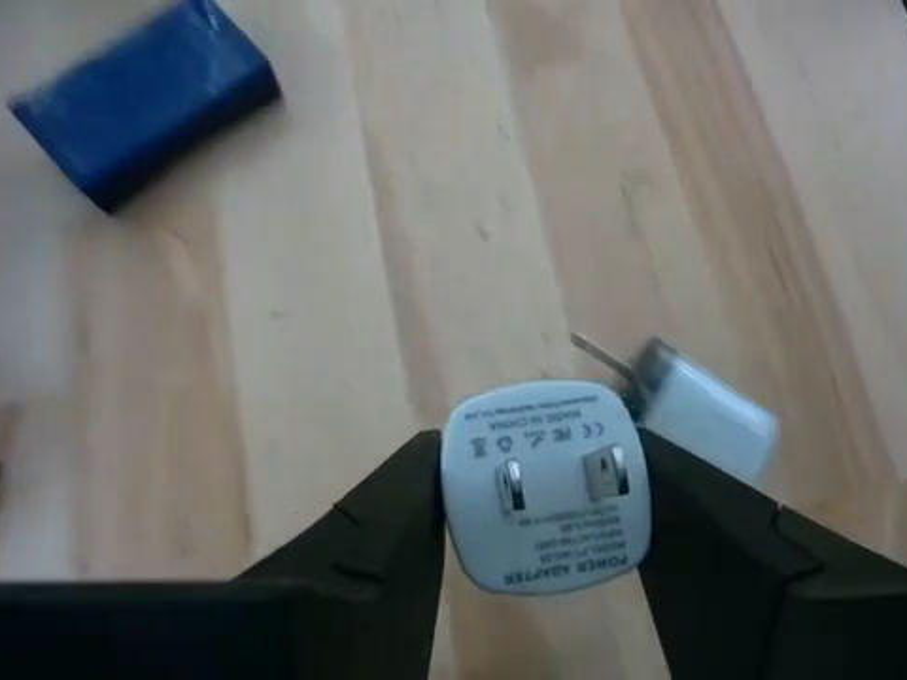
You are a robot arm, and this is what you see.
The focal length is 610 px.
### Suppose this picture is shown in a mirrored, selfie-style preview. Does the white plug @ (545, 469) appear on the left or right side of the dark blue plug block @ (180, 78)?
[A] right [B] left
[B]

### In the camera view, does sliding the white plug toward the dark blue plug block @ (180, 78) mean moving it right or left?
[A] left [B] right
[A]

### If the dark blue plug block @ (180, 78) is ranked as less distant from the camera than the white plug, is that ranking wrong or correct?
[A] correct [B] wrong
[B]

